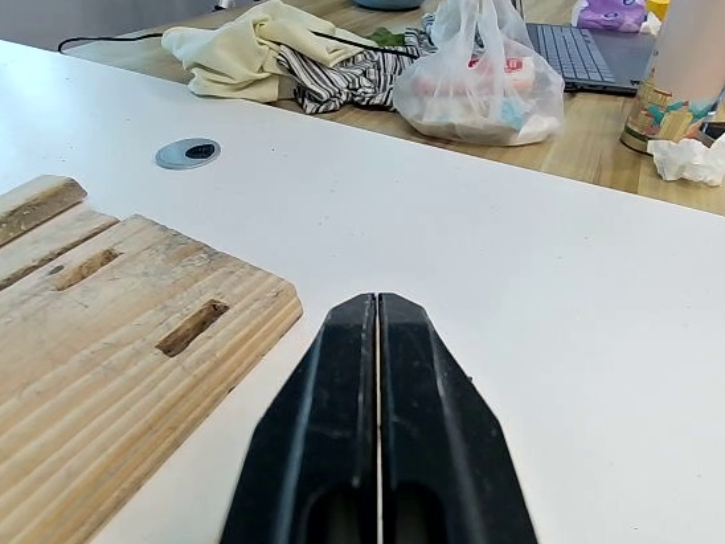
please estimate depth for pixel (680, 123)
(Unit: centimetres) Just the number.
37
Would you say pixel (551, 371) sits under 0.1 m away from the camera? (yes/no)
no
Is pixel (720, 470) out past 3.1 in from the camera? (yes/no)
yes
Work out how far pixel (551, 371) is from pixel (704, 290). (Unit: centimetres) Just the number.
14
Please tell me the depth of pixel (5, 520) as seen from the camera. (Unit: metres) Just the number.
0.14
